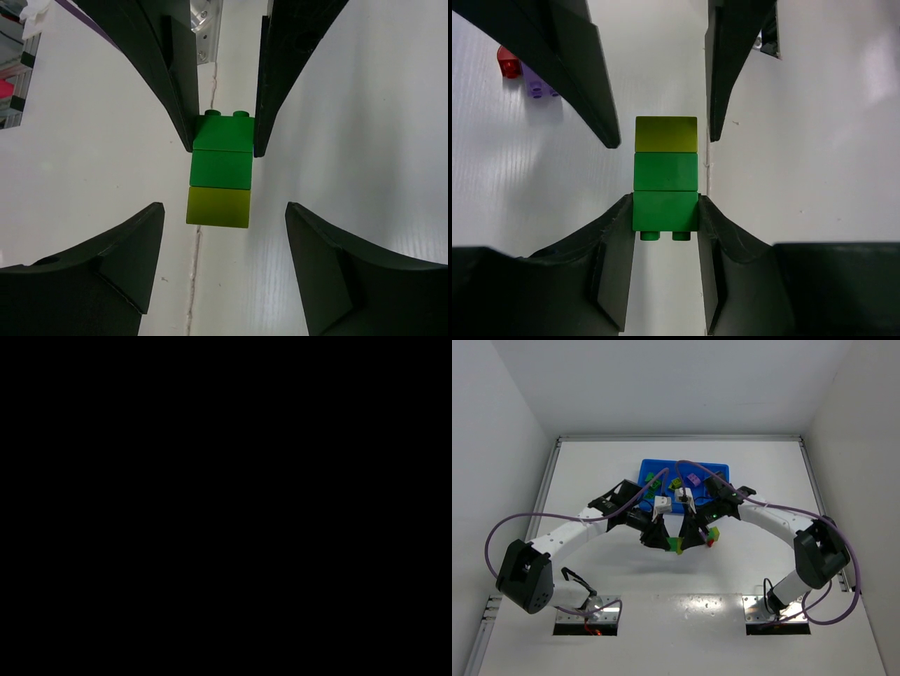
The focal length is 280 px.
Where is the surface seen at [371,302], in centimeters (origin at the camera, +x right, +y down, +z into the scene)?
(3.5, 3.2, 6.7)

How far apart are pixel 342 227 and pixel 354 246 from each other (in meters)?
0.185

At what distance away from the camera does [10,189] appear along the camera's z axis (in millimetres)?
571

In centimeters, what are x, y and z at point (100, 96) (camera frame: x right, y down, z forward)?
(-22.6, -13.2, 48.0)

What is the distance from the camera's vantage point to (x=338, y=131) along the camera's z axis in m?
0.277

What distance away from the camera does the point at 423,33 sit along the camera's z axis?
0.257 meters

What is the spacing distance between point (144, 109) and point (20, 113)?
397mm

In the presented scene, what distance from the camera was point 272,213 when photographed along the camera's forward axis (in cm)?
29.5

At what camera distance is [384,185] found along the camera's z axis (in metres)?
0.248

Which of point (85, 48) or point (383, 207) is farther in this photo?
point (85, 48)

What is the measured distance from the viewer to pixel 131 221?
0.383 ft

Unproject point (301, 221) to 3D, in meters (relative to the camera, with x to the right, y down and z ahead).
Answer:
(0.033, 0.023, 0.126)

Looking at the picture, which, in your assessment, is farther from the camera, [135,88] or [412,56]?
[135,88]

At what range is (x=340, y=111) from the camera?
280 millimetres

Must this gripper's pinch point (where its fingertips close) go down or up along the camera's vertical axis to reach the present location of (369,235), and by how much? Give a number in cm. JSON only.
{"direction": "down", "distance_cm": 3.6}

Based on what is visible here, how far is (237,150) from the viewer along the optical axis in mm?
143

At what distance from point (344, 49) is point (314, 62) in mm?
32

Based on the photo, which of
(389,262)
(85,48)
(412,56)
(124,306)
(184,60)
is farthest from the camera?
(85,48)

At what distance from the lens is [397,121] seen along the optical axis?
9.95 inches

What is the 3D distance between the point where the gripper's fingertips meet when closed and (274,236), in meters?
0.155

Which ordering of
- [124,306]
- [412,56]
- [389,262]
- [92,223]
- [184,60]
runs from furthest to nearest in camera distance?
[92,223] → [412,56] → [184,60] → [124,306] → [389,262]

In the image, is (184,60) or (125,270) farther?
(184,60)

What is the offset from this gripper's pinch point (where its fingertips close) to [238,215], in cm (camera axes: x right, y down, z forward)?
(0.7, 0.1, -1.2)

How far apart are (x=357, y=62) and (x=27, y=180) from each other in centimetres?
61.1

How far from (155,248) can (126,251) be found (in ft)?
0.143

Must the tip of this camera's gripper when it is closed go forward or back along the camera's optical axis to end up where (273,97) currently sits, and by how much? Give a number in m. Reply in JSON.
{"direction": "back", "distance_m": 0.034}

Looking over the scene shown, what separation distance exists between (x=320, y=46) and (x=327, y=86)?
0.052 meters
